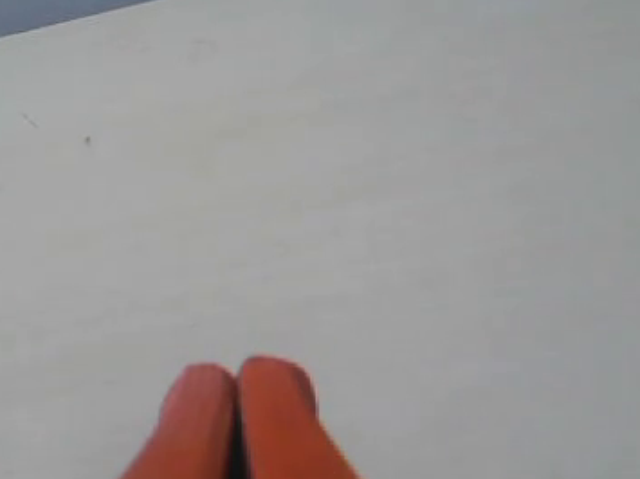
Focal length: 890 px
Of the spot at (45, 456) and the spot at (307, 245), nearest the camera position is the spot at (45, 456).
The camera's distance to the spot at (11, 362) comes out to 15in.
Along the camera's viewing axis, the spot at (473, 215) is 16in out.
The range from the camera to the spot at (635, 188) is 16in.
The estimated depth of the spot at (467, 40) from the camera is 20in.
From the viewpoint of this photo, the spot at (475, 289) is 14in away.
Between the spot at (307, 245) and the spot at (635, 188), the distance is 6in.
